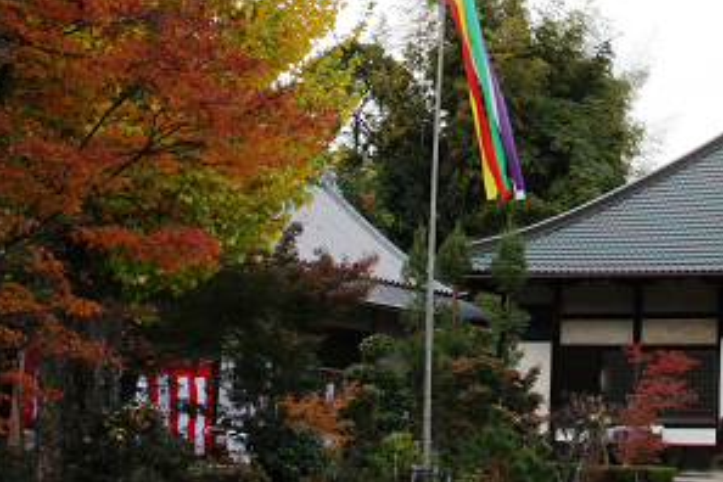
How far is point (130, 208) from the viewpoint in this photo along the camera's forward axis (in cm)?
851

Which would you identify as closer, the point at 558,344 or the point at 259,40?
the point at 259,40

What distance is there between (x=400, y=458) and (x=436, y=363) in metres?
1.57

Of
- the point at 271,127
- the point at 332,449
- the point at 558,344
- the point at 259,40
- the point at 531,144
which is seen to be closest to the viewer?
the point at 271,127

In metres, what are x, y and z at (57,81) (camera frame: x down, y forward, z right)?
(-0.92, 6.80, -1.71)

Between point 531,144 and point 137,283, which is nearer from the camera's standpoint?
point 137,283

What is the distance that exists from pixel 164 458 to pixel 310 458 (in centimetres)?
330

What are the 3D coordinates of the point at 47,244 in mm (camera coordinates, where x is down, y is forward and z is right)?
(3, 8534, -2170)

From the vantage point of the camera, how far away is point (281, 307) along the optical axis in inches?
484

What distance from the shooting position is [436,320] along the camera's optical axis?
15.2 metres

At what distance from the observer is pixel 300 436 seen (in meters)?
12.6

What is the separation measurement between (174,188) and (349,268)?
493cm

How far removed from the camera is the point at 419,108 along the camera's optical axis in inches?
1127

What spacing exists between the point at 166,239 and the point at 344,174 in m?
24.2

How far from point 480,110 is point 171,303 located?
13.3ft

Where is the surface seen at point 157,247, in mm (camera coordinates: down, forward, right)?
(21, 6873, -1149)

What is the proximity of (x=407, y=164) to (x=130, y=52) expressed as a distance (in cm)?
2335

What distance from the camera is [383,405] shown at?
14579 mm

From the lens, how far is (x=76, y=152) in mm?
6316

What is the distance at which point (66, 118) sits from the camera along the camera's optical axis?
717cm

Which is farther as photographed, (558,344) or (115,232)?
(558,344)

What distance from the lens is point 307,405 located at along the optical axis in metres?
11.8

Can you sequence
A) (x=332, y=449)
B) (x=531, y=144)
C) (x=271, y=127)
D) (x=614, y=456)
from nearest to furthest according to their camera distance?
(x=271, y=127) < (x=332, y=449) < (x=614, y=456) < (x=531, y=144)
